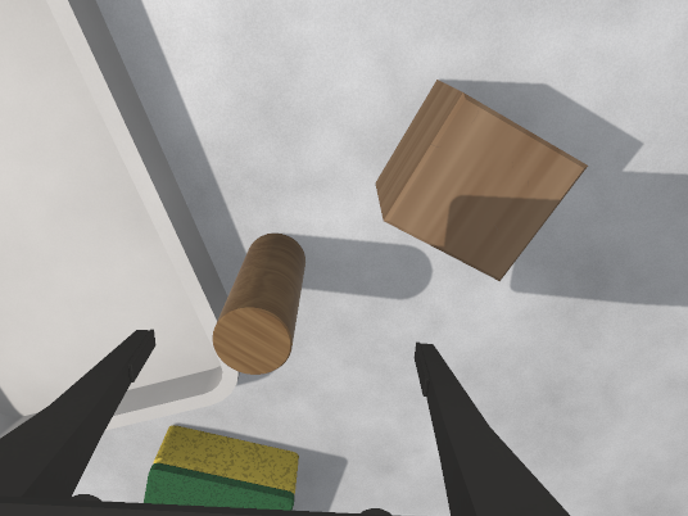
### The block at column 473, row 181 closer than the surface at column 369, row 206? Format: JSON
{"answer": true}

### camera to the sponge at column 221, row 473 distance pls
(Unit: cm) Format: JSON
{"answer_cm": 25.3}

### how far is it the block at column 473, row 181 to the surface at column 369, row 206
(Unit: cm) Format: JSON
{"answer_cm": 6.4}

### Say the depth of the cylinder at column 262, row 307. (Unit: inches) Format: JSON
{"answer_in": 6.5}

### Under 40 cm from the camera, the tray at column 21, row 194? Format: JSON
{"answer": true}

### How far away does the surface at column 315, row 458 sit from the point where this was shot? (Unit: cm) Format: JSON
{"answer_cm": 28.3}

